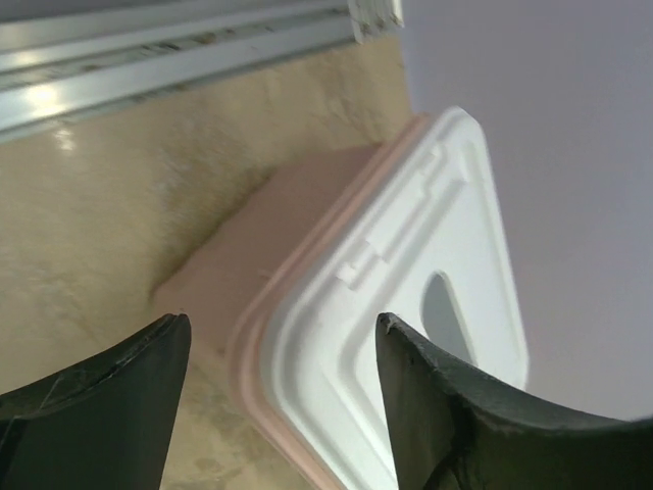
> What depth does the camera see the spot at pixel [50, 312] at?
Roughly 10.0 inches
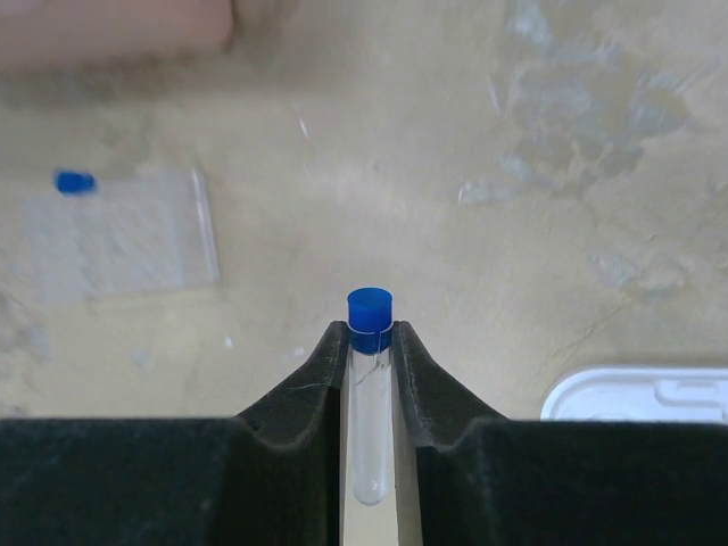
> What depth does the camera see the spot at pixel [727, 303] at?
Roughly 9.1 inches
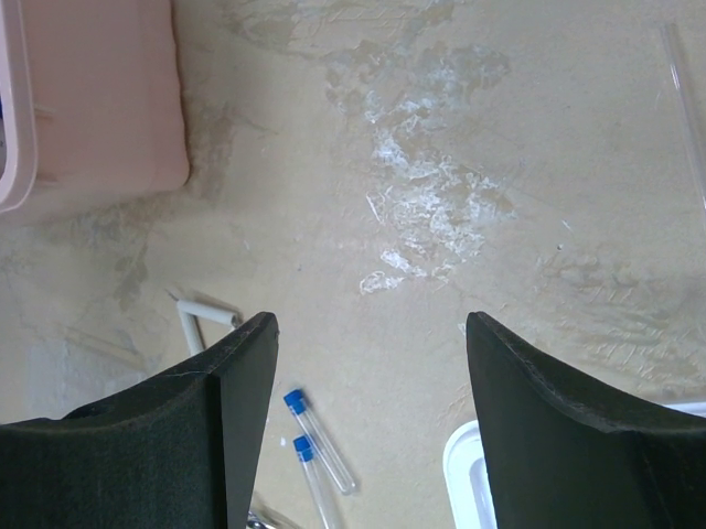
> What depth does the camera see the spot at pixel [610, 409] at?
Roughly 2.8 inches
